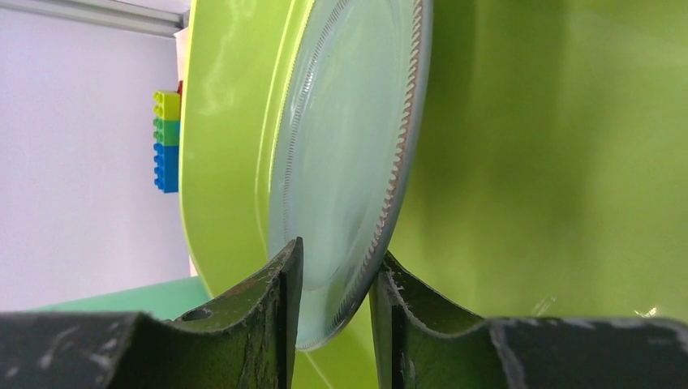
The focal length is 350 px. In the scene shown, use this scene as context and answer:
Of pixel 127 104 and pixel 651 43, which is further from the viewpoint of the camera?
pixel 127 104

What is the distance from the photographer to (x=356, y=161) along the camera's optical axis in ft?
0.539

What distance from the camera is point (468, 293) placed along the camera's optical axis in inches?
7.37

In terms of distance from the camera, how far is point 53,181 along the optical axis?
474 mm

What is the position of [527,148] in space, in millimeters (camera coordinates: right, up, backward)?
(83, 22, -157)

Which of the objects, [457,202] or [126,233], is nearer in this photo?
[457,202]

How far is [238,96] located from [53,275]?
0.437m

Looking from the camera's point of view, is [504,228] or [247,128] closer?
[504,228]

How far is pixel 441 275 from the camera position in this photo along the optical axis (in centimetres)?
19.9

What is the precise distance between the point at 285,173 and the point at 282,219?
0.030 meters

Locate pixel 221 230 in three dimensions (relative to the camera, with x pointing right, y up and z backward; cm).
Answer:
(-10.8, -2.9, -30.7)

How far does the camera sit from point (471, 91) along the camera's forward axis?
0.571 ft

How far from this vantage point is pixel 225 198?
1.013 ft

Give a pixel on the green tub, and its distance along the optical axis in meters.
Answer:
(528, 162), 0.158 meters

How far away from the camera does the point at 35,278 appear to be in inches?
18.84

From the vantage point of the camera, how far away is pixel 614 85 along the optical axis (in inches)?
5.13

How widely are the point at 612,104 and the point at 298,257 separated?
0.430ft

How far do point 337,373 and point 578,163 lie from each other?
0.627 ft
